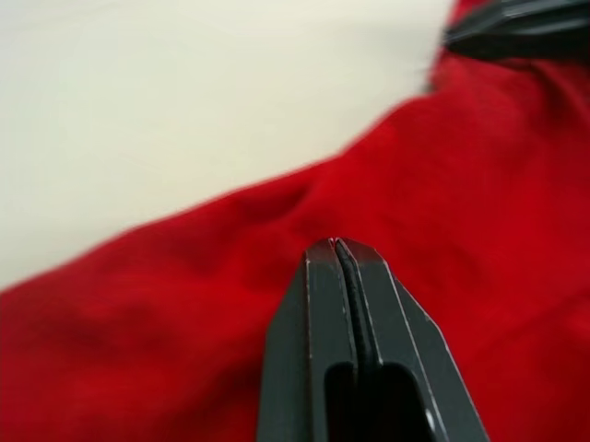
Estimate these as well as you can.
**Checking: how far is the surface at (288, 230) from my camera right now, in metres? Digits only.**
0.102

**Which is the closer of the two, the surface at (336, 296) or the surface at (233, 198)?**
surface at (336, 296)

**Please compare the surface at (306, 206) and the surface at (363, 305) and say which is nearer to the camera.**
surface at (363, 305)

